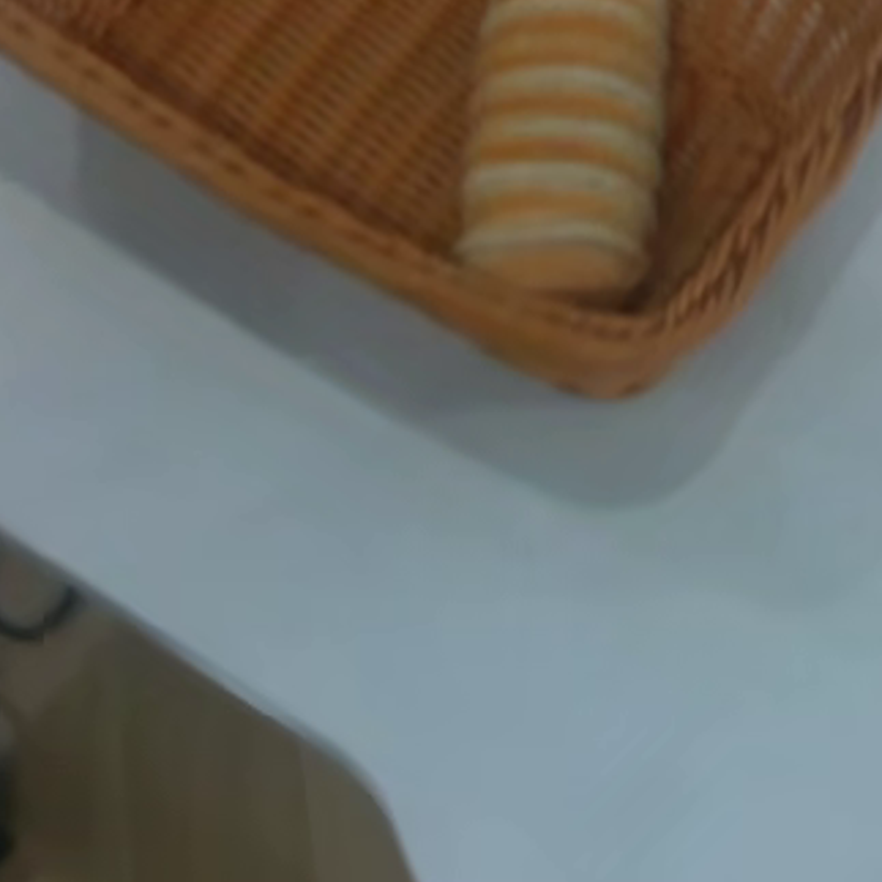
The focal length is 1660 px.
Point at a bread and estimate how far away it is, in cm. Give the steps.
Position in the image: (572, 58)
Edges: (473, 101), (660, 120)
Size in the image = √((660 − 473)² + (120 − 101)²) = 188 px
Actual size ≈ 5.9 cm
Distance from the camera = focal length × actual size / size in the image = 1660 × 5.9 / 188 = 52.1 cm
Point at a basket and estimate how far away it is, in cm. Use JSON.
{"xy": [260, 6], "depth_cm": 57.6}
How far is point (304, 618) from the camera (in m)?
0.492
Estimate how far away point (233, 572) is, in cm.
49.8
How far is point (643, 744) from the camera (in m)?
0.481
